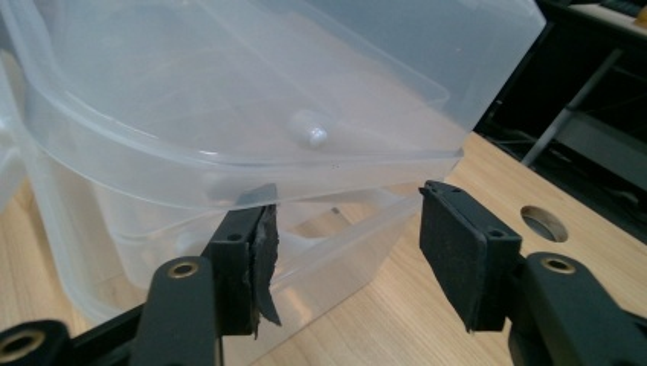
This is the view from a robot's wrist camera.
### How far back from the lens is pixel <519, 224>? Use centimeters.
Around 33 cm.

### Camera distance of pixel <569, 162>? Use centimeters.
The camera is 175 cm from pixel <569, 162>.

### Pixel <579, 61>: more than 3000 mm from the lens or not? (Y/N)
N

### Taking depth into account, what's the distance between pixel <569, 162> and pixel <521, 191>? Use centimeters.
Looks like 176 cm.

